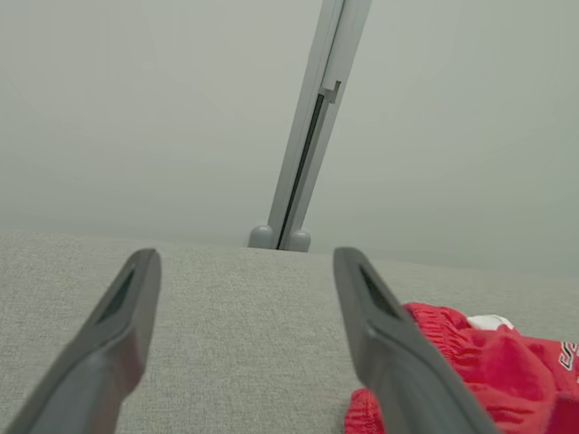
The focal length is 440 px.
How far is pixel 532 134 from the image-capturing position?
2.680 ft

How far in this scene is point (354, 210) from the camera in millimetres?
801

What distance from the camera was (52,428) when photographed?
0.059m

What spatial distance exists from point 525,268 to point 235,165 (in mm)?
678

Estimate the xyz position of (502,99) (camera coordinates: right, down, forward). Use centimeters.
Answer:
(36.2, -20.0, 77.0)

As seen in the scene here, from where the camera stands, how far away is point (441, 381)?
6.9 centimetres

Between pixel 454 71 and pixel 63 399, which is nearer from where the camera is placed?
pixel 63 399

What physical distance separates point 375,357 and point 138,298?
1.84 inches

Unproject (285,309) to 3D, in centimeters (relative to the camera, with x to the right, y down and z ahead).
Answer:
(-0.3, 7.2, 33.7)

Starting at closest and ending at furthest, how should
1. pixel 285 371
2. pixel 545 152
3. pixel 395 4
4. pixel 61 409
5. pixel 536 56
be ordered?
pixel 61 409, pixel 285 371, pixel 395 4, pixel 536 56, pixel 545 152

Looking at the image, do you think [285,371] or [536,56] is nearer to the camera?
[285,371]

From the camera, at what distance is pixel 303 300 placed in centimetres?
35.7

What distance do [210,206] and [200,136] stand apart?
12.2cm

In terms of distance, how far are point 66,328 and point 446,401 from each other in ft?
0.837

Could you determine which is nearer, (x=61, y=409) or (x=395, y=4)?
(x=61, y=409)

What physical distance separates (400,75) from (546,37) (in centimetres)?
25.5

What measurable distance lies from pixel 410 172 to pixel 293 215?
219mm

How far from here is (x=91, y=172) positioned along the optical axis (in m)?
0.649

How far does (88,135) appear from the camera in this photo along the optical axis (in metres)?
0.624

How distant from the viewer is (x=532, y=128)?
2.663 feet

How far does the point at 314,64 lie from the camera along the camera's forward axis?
670mm

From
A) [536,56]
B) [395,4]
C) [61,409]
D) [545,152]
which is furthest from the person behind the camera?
[545,152]

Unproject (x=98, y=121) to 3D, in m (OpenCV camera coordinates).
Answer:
(-0.276, -0.139, 0.619)
